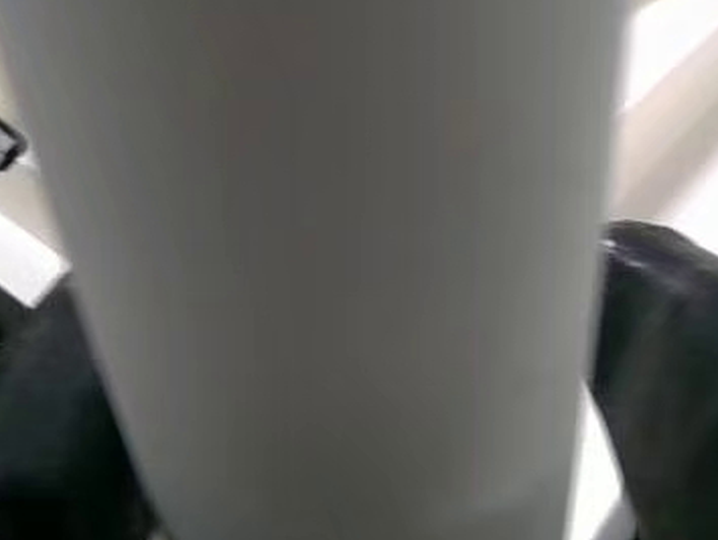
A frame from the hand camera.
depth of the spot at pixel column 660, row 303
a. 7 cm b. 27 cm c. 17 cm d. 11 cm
a. 7 cm
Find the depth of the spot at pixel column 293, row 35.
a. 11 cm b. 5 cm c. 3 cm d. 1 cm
b. 5 cm
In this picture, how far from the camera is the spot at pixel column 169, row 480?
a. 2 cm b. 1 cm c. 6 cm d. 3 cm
c. 6 cm
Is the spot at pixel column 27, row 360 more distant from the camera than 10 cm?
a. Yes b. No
b. No
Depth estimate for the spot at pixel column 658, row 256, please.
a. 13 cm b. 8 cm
b. 8 cm
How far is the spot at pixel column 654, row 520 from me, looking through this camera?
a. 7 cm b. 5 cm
a. 7 cm
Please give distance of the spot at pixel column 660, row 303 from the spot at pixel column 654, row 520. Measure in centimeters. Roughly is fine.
2 cm
